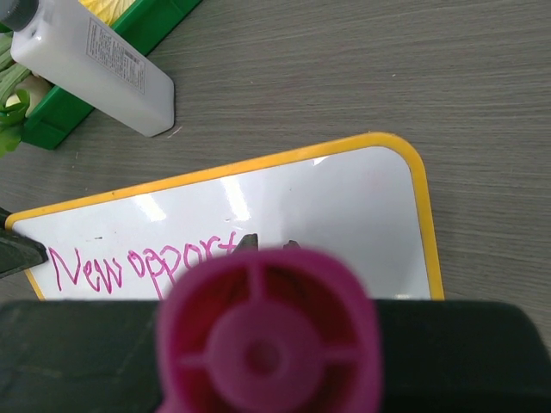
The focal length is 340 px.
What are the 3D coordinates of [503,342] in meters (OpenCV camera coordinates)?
(0.029, 0.017, 0.042)

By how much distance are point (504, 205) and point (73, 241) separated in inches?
12.12

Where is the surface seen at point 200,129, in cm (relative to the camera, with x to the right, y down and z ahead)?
(-8.9, -8.9, 39.2)

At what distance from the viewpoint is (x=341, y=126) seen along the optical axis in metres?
0.314

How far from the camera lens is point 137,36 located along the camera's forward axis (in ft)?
1.446

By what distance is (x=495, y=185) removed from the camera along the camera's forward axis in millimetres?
247

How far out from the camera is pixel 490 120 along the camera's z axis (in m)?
0.259

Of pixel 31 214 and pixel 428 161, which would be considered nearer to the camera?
pixel 31 214

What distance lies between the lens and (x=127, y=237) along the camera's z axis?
214 millimetres

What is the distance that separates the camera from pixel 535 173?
0.238 m

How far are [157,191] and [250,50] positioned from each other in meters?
0.262

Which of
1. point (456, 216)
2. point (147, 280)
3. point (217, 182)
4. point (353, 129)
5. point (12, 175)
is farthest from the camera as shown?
point (12, 175)

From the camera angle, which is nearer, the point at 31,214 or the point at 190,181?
the point at 190,181

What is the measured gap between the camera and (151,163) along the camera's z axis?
0.414m

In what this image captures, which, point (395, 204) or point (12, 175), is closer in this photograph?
point (395, 204)

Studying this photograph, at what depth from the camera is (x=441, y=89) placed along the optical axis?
11.09 inches

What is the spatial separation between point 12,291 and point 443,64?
59.5 cm

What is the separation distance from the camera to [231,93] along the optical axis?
38.5cm

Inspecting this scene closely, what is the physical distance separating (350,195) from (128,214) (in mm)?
137

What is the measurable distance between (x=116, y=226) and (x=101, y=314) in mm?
187

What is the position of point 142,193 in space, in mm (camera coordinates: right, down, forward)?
(-80, -8, 199)

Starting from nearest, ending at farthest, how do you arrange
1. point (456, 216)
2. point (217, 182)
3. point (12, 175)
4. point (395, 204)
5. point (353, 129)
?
point (395, 204)
point (217, 182)
point (456, 216)
point (353, 129)
point (12, 175)

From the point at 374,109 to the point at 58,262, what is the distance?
28.8cm
